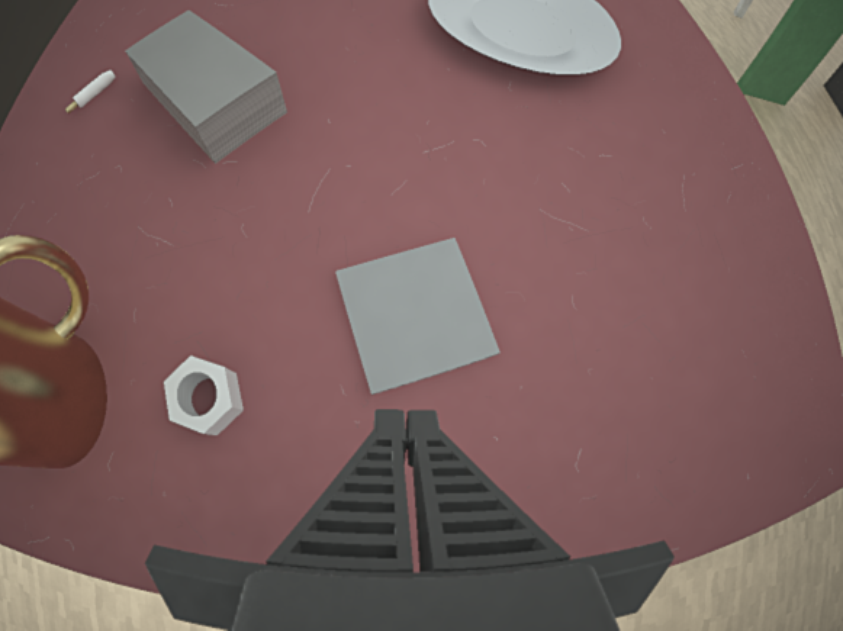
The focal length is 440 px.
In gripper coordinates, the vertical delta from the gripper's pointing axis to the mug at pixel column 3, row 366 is 11 millimetres up.
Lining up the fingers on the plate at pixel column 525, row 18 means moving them 109 millimetres to the right and 196 millimetres up.
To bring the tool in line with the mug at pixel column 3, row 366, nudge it left.
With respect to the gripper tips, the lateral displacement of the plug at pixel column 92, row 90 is 237 millimetres to the left.
